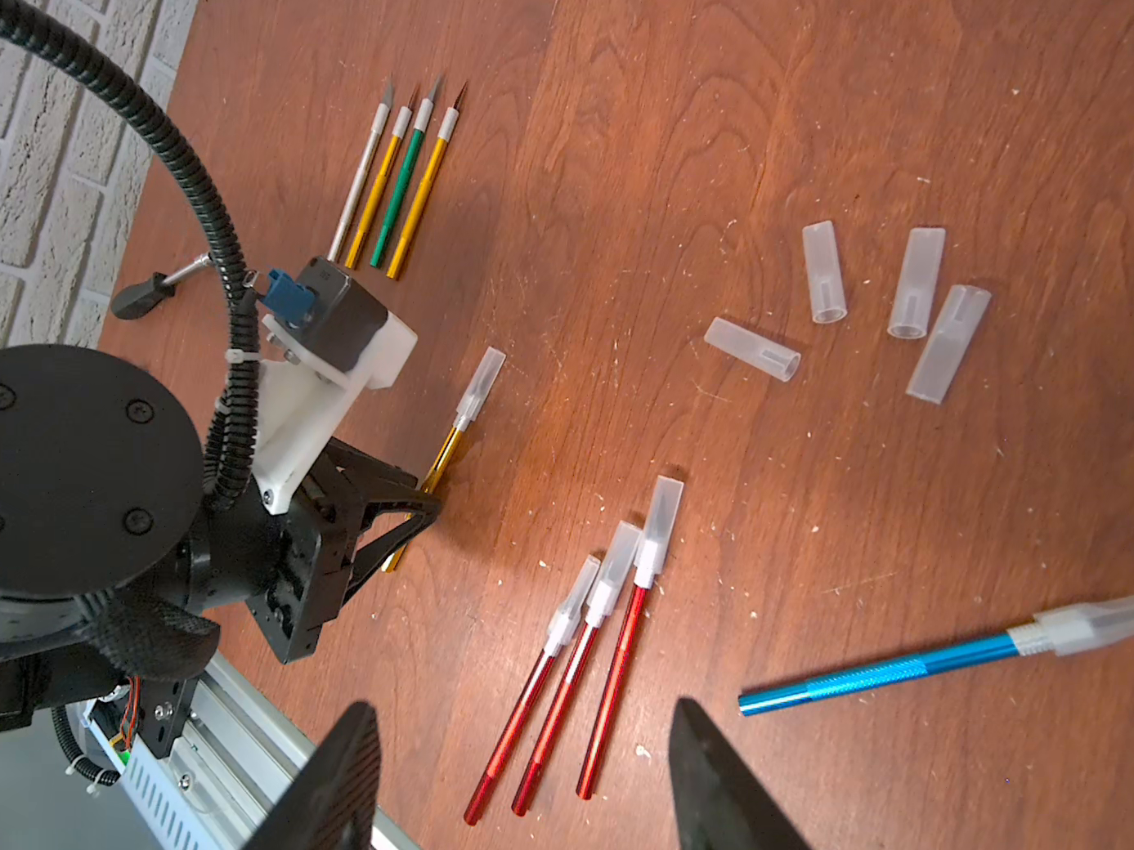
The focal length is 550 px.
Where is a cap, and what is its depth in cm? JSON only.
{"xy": [669, 489], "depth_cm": 24.6}
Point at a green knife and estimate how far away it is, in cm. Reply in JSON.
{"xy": [423, 111], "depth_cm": 37.3}
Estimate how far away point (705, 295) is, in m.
0.259
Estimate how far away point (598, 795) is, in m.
0.249
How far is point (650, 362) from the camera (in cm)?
26.8
